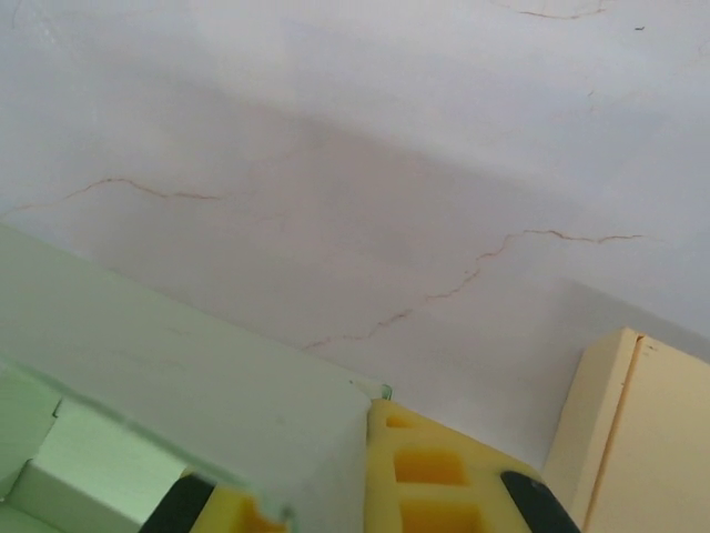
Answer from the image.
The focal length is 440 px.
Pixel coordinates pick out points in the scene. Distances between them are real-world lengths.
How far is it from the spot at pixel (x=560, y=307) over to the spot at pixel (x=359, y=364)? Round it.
11 centimeters

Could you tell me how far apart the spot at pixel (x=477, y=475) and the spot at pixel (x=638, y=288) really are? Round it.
21 centimeters

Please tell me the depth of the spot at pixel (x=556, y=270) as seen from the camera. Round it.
23 centimeters

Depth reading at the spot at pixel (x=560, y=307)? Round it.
22 centimeters

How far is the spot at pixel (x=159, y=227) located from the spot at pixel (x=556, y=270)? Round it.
22 centimeters

